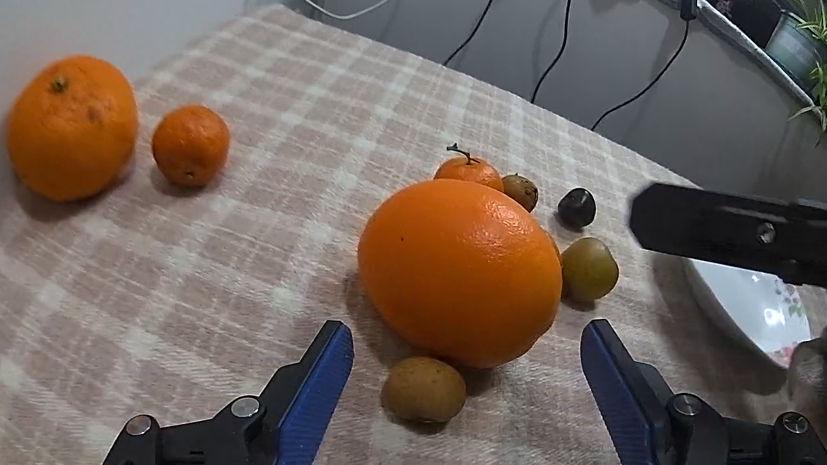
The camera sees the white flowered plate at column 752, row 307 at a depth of 10.8 in.
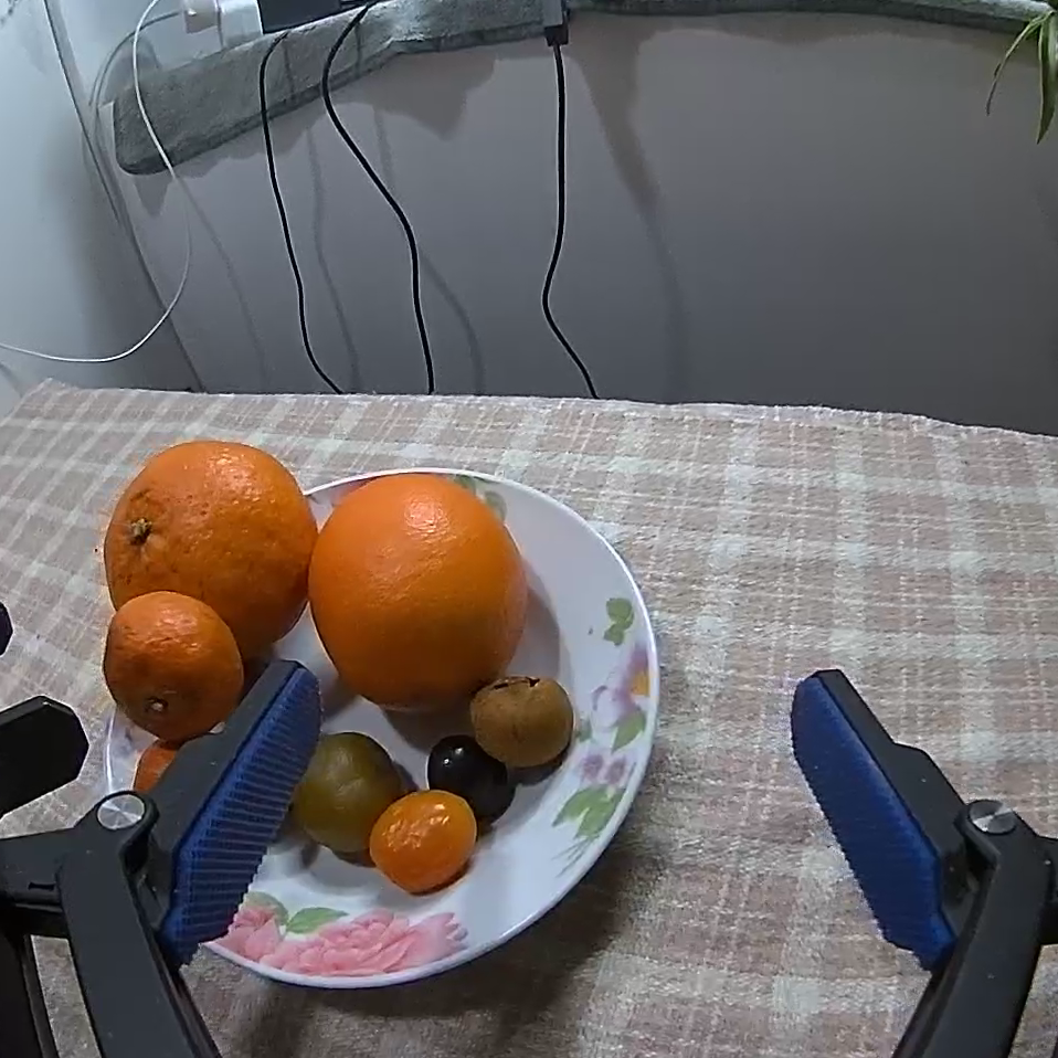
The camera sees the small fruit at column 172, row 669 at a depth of 5.7 in.
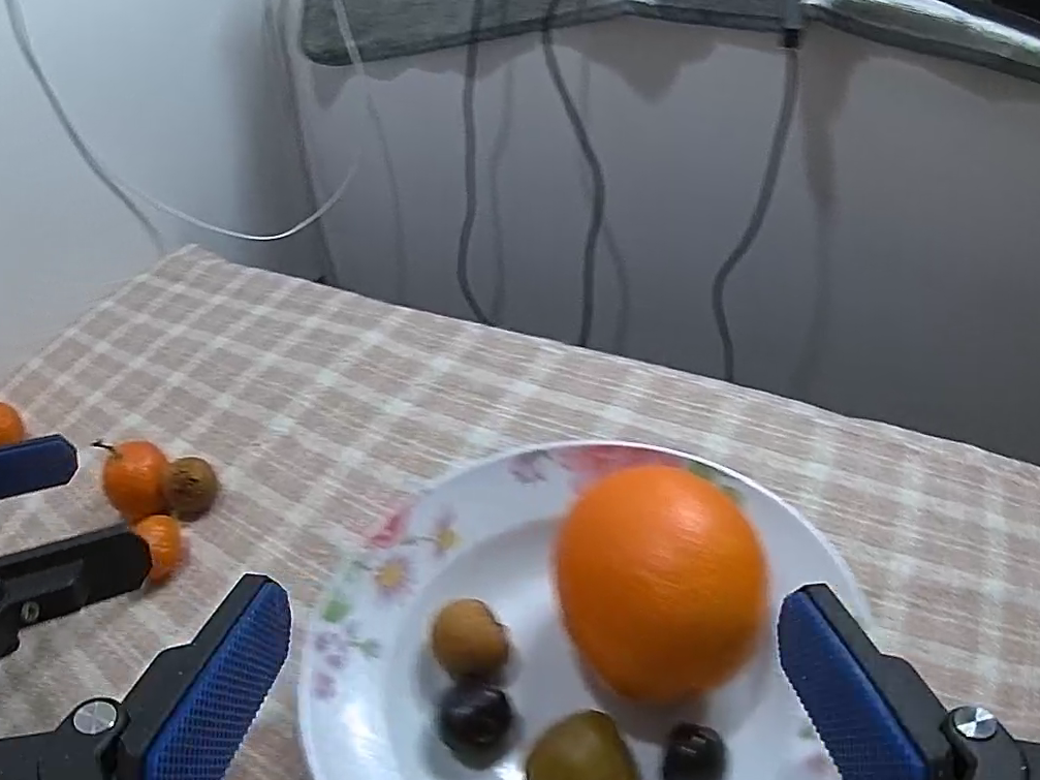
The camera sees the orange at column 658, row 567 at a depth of 6.3 in.
